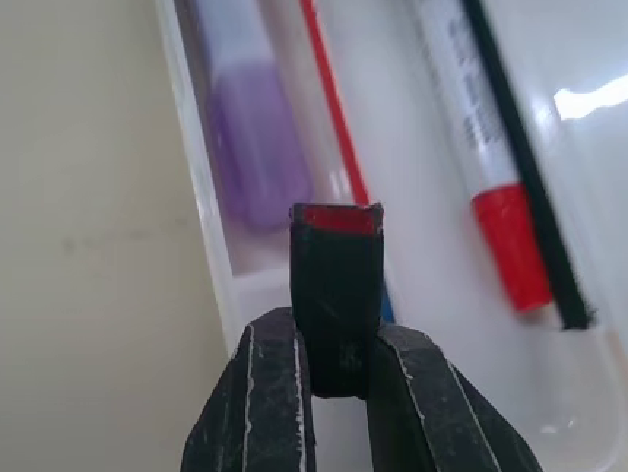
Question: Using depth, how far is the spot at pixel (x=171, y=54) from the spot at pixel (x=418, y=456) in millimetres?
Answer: Roughly 127 mm in a straight line.

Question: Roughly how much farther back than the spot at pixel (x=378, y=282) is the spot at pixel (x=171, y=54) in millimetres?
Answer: Around 67 mm deeper.

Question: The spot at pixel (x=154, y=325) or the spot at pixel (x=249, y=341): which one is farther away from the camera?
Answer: The spot at pixel (x=154, y=325) is more distant.

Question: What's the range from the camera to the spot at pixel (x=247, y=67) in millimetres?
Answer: Its depth is about 140 mm.

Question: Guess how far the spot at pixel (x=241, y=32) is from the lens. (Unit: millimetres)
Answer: The spot at pixel (x=241, y=32) sits about 143 mm away.

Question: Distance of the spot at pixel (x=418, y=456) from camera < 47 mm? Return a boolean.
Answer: false

